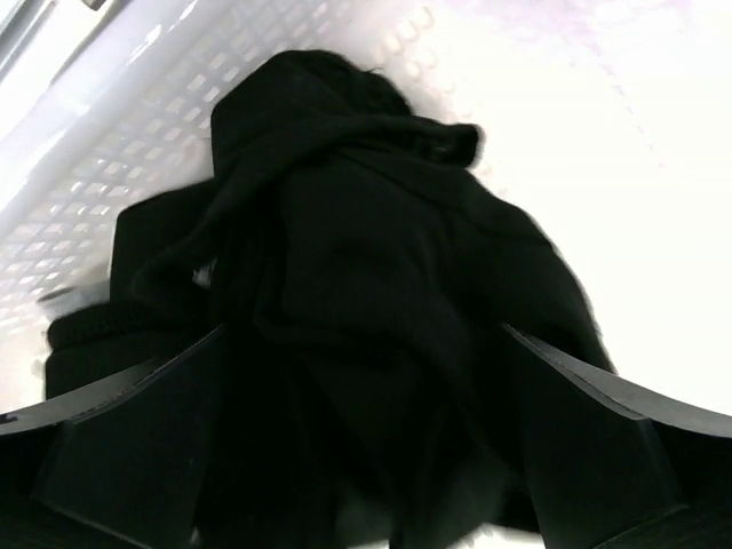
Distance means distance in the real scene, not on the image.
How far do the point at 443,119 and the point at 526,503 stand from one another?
188mm

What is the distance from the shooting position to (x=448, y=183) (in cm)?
14.4

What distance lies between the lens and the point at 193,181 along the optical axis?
182 mm

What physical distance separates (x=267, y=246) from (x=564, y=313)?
0.308 feet

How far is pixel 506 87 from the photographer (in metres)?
0.24

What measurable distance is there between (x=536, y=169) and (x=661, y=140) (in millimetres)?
67

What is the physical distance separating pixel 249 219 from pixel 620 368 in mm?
295

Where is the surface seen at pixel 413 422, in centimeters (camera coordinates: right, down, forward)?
(1.3, 3.9, 12.5)

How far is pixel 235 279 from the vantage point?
0.14 meters

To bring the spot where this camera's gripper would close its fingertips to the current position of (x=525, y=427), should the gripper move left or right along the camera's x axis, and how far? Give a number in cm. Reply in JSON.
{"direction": "right", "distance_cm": 4.5}

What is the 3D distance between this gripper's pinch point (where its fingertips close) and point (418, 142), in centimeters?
7.2

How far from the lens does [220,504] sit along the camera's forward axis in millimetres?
128

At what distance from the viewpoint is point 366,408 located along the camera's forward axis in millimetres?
125

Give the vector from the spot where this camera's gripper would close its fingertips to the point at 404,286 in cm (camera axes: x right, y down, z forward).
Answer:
(1.2, -1.6, -2.3)

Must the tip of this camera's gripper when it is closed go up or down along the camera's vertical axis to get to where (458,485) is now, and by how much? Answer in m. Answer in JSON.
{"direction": "down", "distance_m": 0.039}

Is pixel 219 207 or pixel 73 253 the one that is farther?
pixel 73 253

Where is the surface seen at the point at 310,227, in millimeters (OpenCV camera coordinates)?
(-17, -16, 131)

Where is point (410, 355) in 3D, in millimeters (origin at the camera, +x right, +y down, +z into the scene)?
(12, 21, 127)

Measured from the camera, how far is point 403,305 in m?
0.12

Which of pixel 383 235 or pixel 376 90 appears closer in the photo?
pixel 383 235

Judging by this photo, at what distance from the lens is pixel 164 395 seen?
3.96 inches

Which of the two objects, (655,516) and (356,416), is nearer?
(655,516)

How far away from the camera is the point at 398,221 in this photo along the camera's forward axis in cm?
13.4

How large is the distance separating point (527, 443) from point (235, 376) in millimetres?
88

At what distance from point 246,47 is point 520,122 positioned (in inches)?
5.97

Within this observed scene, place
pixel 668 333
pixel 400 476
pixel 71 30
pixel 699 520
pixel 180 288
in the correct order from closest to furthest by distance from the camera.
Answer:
1. pixel 699 520
2. pixel 400 476
3. pixel 180 288
4. pixel 71 30
5. pixel 668 333

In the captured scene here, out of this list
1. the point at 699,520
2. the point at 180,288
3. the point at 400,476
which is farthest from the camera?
the point at 180,288
